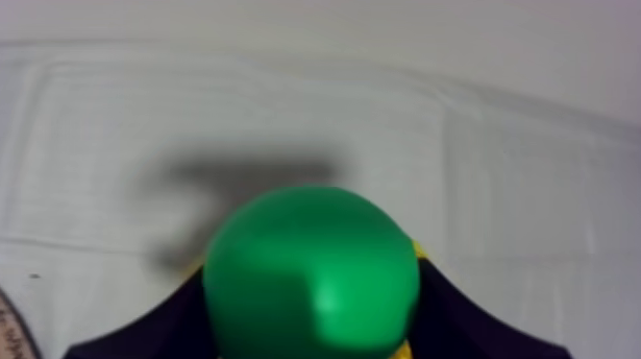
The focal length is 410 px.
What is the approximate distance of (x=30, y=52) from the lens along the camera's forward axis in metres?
0.34

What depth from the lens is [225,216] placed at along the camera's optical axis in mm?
349

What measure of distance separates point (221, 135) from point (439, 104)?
0.23 meters

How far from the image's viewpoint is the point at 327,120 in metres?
0.39

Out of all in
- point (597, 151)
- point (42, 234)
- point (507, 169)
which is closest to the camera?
point (42, 234)

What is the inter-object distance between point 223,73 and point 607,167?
1.725ft

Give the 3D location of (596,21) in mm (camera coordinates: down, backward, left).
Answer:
(-164, -322, -282)

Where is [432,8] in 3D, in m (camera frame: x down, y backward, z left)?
(-0.156, -0.337, -0.101)

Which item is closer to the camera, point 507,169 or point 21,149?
point 21,149

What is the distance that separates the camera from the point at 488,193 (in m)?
0.42

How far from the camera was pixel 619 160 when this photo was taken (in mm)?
492

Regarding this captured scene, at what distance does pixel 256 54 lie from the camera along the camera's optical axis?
0.39 m

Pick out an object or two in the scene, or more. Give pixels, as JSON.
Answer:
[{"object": "pear", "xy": [312, 285]}]

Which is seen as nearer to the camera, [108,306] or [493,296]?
[108,306]

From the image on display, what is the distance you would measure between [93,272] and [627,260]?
66.5cm

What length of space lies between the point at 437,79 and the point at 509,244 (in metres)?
0.20

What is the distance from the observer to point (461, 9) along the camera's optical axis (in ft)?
1.10

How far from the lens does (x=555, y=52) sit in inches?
14.95
